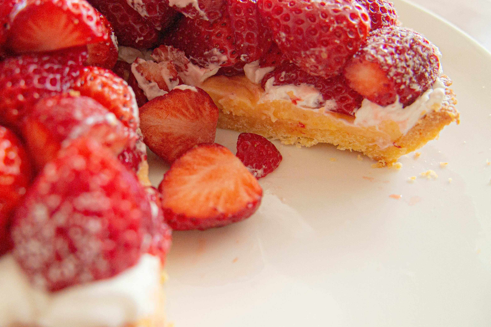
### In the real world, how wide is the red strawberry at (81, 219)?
I'd say 3.2 cm.

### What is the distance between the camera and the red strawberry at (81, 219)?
Approximately 13.8 cm.

